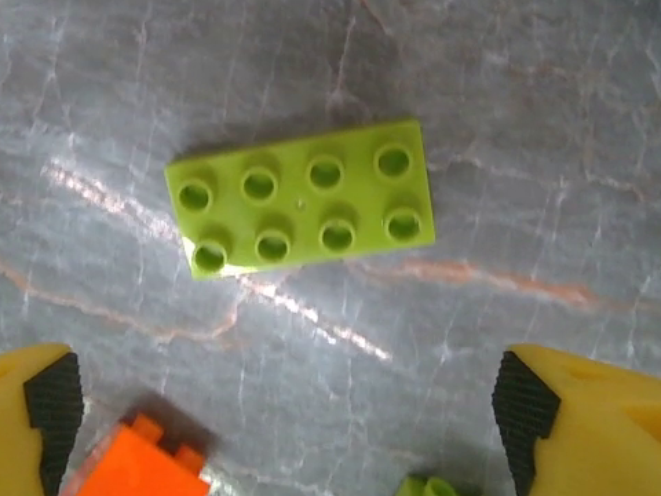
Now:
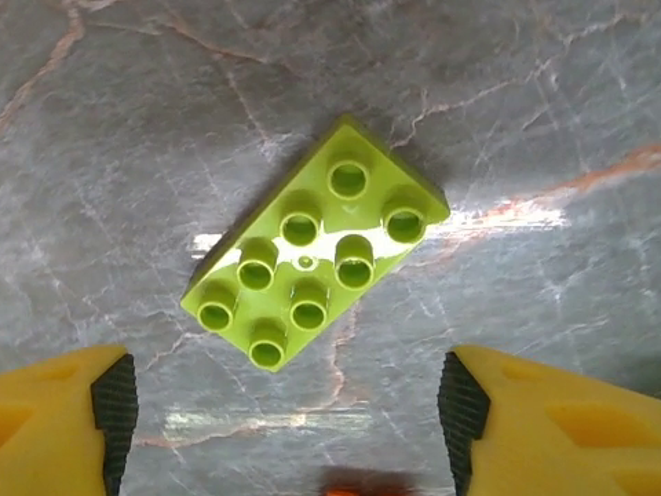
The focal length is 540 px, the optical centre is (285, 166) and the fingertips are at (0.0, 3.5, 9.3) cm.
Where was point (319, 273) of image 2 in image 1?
[303, 220]
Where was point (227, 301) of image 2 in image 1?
[214, 191]
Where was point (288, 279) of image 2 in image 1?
[274, 208]
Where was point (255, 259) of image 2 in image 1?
[271, 174]
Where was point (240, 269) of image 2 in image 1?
[250, 173]
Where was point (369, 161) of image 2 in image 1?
[415, 161]
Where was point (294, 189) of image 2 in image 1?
[336, 142]
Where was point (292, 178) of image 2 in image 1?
[340, 133]
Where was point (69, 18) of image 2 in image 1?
out of view
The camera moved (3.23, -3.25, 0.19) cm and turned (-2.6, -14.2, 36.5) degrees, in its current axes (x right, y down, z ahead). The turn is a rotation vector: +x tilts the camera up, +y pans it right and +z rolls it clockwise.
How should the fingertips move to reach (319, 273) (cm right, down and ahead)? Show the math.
Match in image 1: (303, 220)
Lens distortion: small
Without the rotation = (303, 220) rotated by (2.6, 14.2, -36.5) degrees = (454, 134)
Disparity in y = 134 − 273 = -139 px
Pixels from centre = 134 − 166 = -32 px
Depth = (focal length × move down − pixels from centre × move ahead) / disparity = (540 × (-3.25) − (-32) × 0.19) / (-139) = (-1755 − (-6.08)) / (-139) = -1748.92 / (-139) = 12.6 cm
Right of the camera = (x − centre x) × depth / focal length = (319 − 285) × 12.6 / 540 = 0.8 cm
Down from the camera = (y − centre y) × depth / focal length = (273 − 166) × 12.6 / 540 = 2.5 cm
From the fingertips = (right, down, depth) − fingertips = (0.8, 2.5, 12.6) − (0.0, 3.5, 9.3) = (0.8, -1.0, 3.3) cm
Between the fingers? no
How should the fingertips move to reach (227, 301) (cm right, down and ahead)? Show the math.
Match in image 1: (214, 191)
Lens distortion: small
Without the rotation = (214, 191) rotated by (2.6, 14.2, -36.5) degrees = (361, 164)
Disparity in y = 164 − 301 = -137 px
Pixels from centre = 164 − 166 = -2 px
Depth = (focal length × move down − pixels from centre × move ahead) / disparity = (540 × (-3.25) − (-2) × 0.19) / (-137) = (-1755 − (-0.38)) / (-137) = -1754.62 / (-137) = 12.8 cm
Right of the camera = (x − centre x) × depth / focal length = (227 − 285) × 12.8 / 540 = -1.4 cm
Down from the camera = (y − centre y) × depth / focal length = (301 − 166) × 12.8 / 540 = 3.2 cm
From the fingertips = (right, down, depth) − fingertips = (-1.4, 3.2, 12.8) − (0.0, 3.5, 9.3) = (-1.4, -0.3, 3.5) cm
Between the fingers? no
